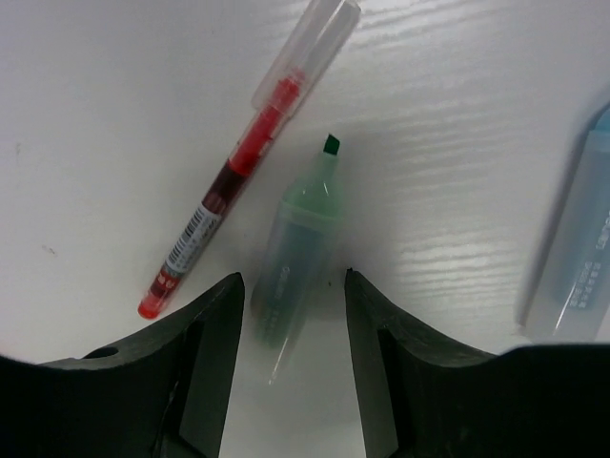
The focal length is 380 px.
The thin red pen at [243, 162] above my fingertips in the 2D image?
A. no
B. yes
B. yes
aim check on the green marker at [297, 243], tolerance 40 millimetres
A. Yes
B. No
A. Yes
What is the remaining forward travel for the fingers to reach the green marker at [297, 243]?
0.6 centimetres
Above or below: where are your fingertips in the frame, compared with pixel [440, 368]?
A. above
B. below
A. above
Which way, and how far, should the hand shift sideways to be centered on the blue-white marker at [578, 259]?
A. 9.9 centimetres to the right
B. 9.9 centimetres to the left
A. 9.9 centimetres to the right
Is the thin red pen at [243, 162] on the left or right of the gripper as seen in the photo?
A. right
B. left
B. left
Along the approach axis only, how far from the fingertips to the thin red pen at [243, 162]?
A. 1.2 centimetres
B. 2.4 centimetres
B. 2.4 centimetres
